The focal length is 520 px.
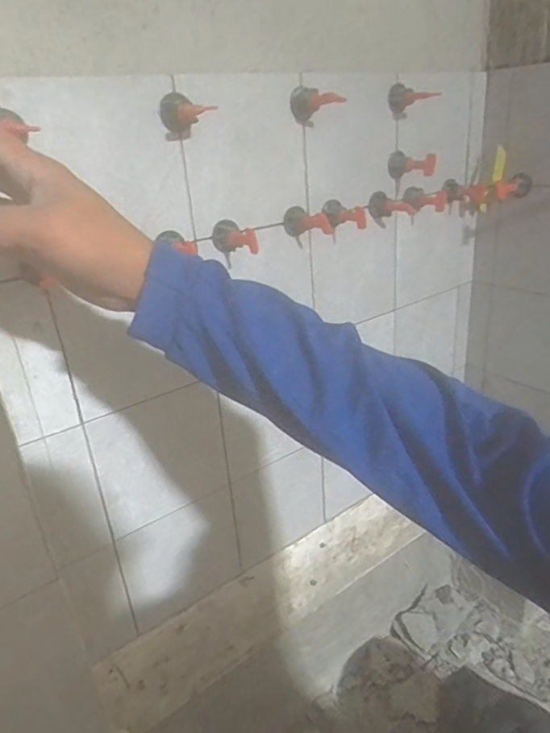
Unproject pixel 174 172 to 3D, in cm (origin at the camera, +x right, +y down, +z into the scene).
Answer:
(-9.5, -18.4, 49.1)

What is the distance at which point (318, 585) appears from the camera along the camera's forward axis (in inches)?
32.00

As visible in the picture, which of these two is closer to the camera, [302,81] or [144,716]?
[302,81]

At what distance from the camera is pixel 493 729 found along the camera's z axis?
66.2 cm

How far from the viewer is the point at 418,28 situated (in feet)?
2.075

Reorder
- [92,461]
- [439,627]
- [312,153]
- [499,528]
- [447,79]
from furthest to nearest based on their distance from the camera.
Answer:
[439,627], [447,79], [312,153], [92,461], [499,528]

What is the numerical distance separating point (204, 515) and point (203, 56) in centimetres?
50.3

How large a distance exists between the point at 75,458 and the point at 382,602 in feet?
2.404

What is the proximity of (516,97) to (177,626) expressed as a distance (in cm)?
83.1

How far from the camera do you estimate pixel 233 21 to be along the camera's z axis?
510mm

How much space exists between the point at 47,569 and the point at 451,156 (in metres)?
0.709

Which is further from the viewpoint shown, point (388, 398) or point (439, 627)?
point (439, 627)

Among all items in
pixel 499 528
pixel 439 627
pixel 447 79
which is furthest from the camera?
pixel 439 627

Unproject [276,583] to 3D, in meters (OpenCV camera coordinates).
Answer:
(0.002, 0.316, 0.752)

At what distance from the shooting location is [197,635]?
2.266 feet

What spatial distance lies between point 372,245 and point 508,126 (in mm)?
259

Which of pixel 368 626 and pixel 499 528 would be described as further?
pixel 368 626

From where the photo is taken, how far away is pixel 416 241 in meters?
0.727

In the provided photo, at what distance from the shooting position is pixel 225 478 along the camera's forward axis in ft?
2.088

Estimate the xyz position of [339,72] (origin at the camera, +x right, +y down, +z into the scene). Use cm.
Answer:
(7.1, -32.7, 57.5)

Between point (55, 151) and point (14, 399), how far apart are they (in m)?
0.212

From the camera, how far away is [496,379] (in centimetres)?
85.3

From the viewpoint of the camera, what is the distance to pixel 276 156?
55.4cm
